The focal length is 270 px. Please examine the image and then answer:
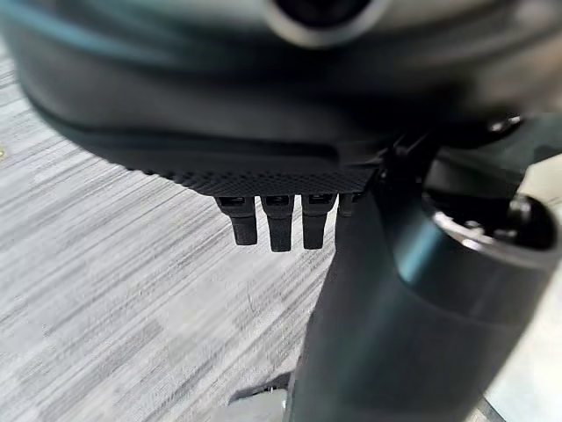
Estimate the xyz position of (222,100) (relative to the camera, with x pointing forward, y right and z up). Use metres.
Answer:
(0.050, -0.013, 0.023)

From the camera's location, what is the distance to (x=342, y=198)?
0.12 meters

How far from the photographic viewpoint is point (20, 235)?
565mm

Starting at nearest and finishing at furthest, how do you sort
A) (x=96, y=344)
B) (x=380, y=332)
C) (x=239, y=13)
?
1. (x=239, y=13)
2. (x=380, y=332)
3. (x=96, y=344)

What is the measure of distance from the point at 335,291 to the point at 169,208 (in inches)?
24.84

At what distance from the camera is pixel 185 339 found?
21.71 inches

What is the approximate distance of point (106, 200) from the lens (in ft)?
2.02

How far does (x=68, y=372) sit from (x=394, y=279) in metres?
0.70

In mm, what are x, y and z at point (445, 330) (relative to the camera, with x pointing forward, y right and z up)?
(60, 34, -25)

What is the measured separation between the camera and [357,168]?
2.79 inches

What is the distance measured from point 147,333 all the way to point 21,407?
0.25 m

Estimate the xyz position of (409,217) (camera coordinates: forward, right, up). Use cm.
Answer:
(6.0, 2.6, 0.1)

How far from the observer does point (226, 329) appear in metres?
0.57

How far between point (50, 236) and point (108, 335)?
0.25 metres

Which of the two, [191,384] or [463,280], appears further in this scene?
[191,384]

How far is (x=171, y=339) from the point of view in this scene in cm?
54.8

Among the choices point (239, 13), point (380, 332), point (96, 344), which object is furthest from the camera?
point (96, 344)

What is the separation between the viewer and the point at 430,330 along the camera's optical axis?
0.201ft

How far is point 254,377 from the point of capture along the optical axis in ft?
1.80

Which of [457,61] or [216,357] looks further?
[216,357]

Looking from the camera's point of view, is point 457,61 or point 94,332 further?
point 94,332

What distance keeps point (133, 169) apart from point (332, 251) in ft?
2.01

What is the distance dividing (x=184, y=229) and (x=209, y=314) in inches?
7.87
